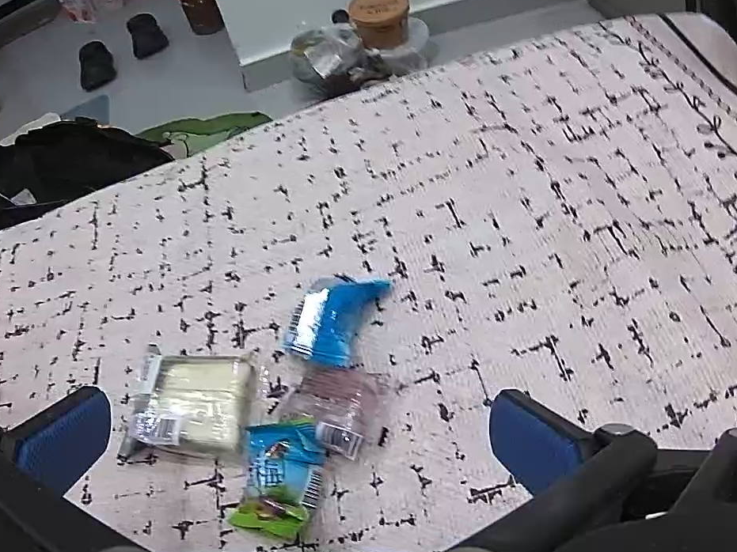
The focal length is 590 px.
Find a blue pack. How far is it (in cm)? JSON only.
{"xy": [334, 319], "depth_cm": 29.6}
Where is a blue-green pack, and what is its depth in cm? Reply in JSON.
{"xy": [279, 481], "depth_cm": 25.2}
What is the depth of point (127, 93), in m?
1.655
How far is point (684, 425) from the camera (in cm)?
21.7
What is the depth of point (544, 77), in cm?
39.7
